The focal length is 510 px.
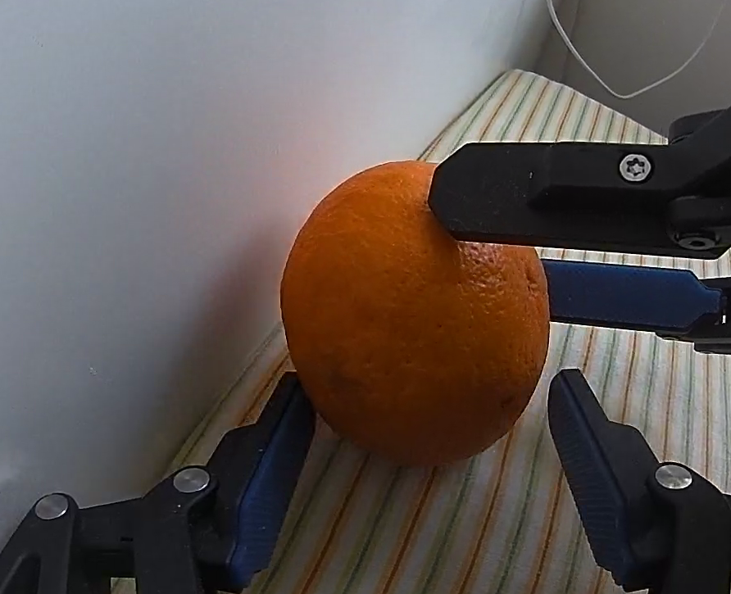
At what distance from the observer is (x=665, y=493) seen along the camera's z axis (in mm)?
65

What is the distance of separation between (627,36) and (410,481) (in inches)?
17.20

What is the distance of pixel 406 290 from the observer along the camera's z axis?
9.3 cm

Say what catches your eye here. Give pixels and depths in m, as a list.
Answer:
- white panel (74,31): 0.048 m

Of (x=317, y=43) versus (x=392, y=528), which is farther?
(x=392, y=528)

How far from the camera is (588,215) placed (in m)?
0.080

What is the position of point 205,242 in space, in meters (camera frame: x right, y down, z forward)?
(-0.034, -0.011, 0.102)

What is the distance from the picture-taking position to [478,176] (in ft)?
0.299

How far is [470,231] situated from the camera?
92 millimetres

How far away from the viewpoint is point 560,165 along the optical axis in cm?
7.7

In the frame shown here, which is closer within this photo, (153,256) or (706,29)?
(153,256)

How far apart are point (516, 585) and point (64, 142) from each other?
13.9cm

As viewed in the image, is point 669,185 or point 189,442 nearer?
point 669,185

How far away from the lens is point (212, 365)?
0.132 meters

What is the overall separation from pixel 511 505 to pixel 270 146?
11.4 centimetres

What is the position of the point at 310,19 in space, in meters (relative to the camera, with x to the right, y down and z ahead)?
(-0.013, -0.056, 0.091)

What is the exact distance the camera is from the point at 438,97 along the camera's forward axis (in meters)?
0.198

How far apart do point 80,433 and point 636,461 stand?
106 millimetres
